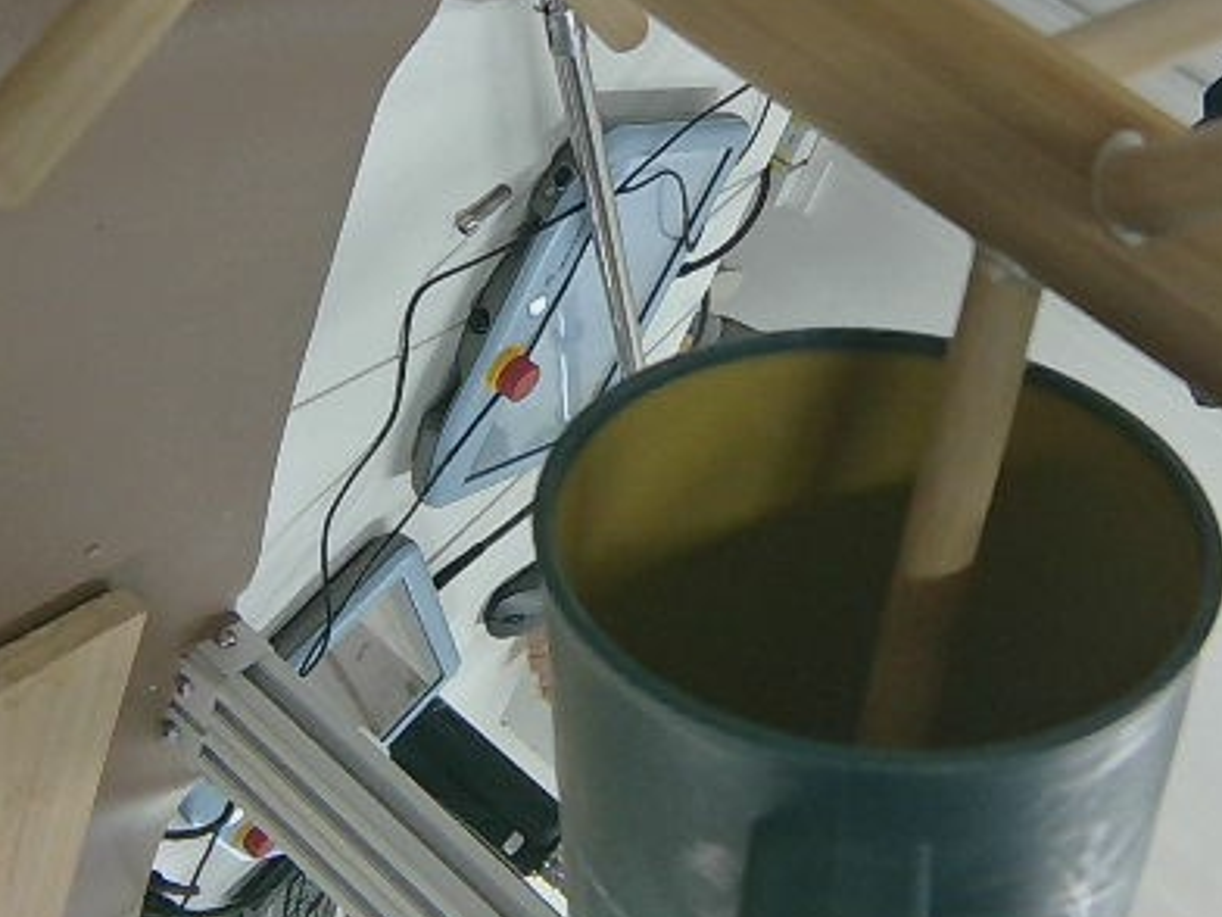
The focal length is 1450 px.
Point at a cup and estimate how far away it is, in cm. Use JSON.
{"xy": [793, 890], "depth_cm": 13.5}
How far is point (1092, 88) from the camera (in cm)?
16.5
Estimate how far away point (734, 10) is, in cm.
17.6
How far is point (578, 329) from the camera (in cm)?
100.0
